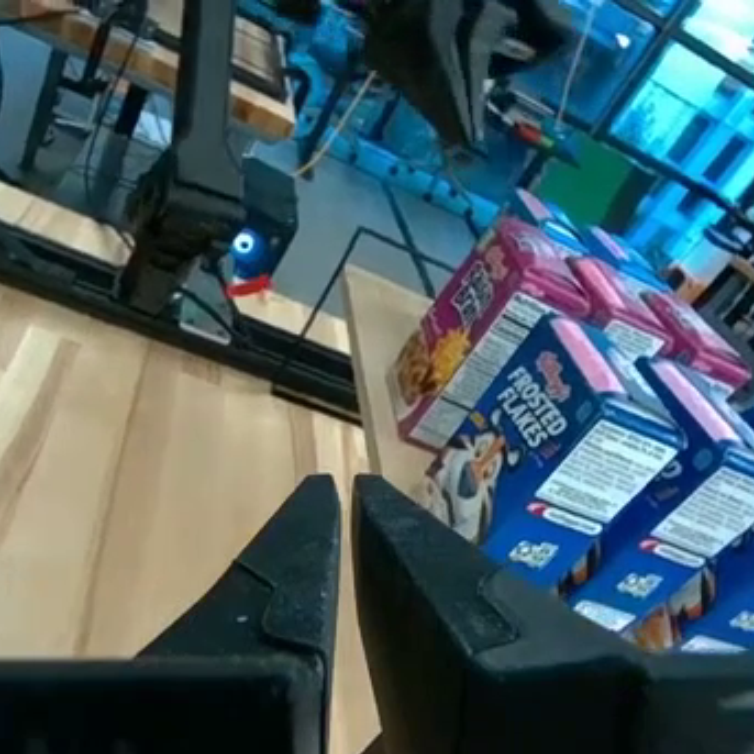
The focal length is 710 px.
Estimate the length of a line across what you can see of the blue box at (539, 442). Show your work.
True span: about 7.8 cm
Opposite edges: (483, 397), (621, 509)
Span in pixels = sqrt((621 - 483)^2 + (509 - 397)^2) = 178 px
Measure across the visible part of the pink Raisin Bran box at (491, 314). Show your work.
True span: about 12.8 cm
Opposite edges: (394, 403), (557, 255)
Span in pixels = sqrt((557 - 394)^2 + (403 - 255)^2) = 220 px
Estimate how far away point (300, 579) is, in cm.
7.1
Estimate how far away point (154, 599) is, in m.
0.439
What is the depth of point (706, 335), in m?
0.416
